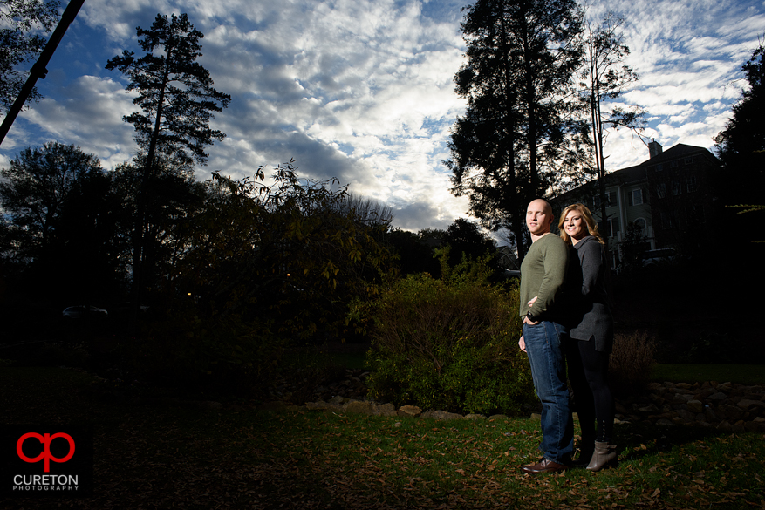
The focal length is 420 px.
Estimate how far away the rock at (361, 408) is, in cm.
534.0
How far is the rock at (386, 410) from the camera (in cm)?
527.0
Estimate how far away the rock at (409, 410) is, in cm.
518.4
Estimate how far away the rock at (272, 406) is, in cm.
539.5
